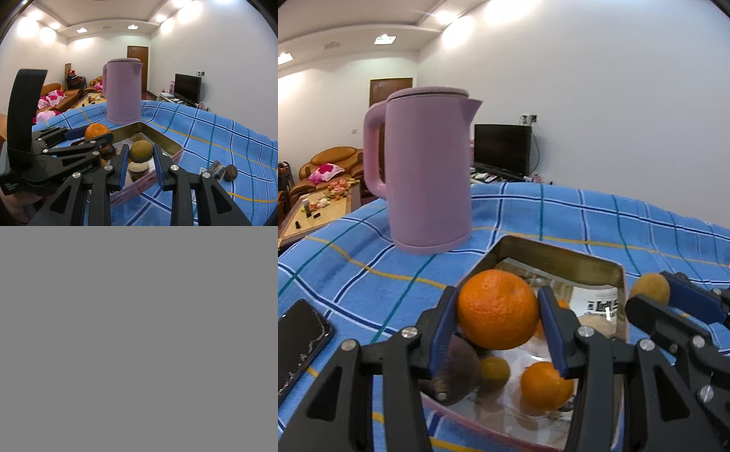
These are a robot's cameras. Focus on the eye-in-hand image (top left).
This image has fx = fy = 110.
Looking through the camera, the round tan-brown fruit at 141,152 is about 10.8 cm away.
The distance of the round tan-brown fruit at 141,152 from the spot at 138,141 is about 1.4 cm.
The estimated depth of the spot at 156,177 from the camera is 15.7 cm.
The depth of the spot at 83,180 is 6.3 cm.
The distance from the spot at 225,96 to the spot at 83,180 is 165.1 cm.
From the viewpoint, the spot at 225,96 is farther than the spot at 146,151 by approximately 100.3 cm.
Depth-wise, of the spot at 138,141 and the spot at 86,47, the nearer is the spot at 138,141.
